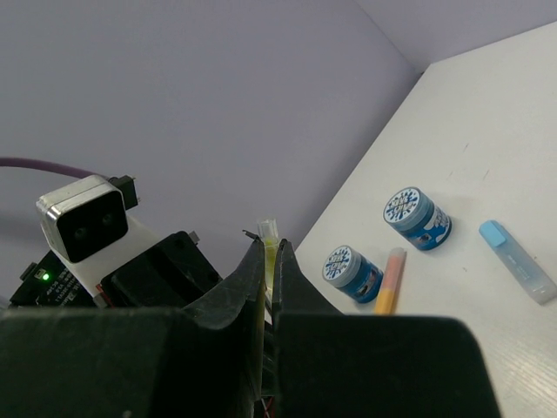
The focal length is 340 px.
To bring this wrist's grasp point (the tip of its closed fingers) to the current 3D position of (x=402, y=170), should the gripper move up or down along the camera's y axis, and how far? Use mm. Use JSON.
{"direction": "up", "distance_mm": 89}

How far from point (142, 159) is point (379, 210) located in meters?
0.49

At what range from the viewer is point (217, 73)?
2.418 ft

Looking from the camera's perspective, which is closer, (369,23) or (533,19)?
(533,19)

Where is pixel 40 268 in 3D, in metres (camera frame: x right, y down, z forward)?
(-0.180, 0.045, 0.247)

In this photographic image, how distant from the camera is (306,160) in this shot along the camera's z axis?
0.83m

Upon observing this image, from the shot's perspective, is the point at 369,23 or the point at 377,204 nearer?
the point at 377,204

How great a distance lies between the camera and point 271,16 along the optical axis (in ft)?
2.49

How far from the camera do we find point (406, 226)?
458 mm

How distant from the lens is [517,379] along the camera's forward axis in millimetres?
303

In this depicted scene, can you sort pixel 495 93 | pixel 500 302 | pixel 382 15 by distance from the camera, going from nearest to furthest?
pixel 500 302, pixel 495 93, pixel 382 15

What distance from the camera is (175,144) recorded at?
0.73 meters

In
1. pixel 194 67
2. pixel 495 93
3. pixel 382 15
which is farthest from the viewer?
pixel 382 15

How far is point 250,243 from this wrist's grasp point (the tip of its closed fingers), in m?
0.67

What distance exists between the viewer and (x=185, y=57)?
27.99 inches

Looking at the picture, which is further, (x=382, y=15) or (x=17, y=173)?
(x=382, y=15)

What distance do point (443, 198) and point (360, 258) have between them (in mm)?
159

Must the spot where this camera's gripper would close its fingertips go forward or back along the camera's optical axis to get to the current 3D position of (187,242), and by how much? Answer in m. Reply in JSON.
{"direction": "forward", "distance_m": 0.083}

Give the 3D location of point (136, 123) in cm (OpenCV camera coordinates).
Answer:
(-30.8, -17.1, 69.6)

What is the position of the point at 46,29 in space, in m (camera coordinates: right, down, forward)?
(-0.443, -0.327, 0.624)

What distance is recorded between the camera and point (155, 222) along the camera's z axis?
2.424ft

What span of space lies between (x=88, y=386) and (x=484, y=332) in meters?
0.41

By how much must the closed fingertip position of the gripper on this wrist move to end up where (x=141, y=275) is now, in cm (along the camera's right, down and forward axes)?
(-8.2, 2.3, 5.8)

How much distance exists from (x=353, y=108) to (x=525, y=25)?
0.37m

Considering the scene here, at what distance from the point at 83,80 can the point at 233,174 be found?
345 millimetres

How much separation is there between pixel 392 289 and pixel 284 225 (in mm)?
399

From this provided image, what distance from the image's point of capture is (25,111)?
2.068 feet
